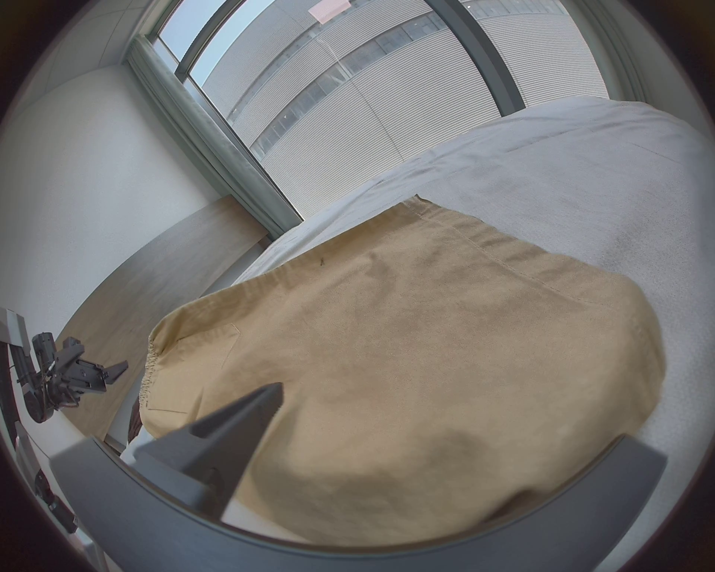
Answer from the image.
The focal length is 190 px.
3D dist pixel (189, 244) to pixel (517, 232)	1231mm
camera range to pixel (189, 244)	811mm
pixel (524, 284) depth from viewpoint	69mm
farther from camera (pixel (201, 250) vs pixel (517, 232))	pixel (201, 250)
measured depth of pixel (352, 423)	75mm
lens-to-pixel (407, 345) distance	85mm
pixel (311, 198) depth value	1155mm
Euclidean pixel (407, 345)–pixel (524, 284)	60mm
